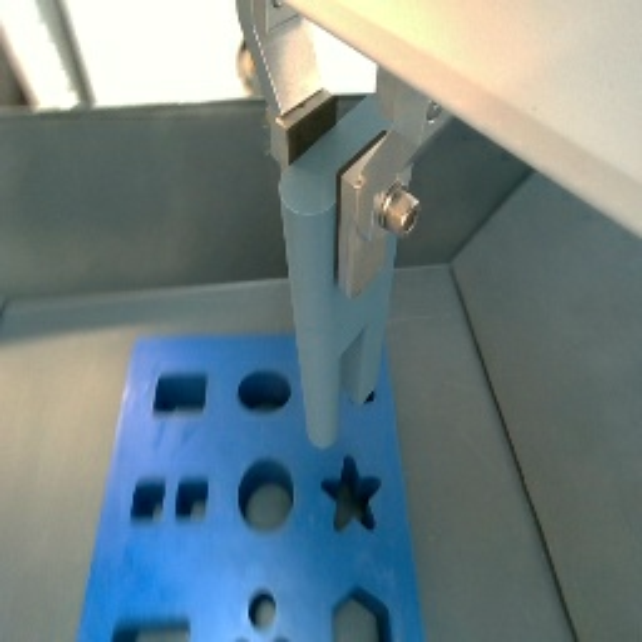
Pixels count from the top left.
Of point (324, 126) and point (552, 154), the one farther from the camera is point (324, 126).
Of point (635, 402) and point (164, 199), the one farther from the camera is point (164, 199).
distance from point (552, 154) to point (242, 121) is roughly 33.6 centimetres
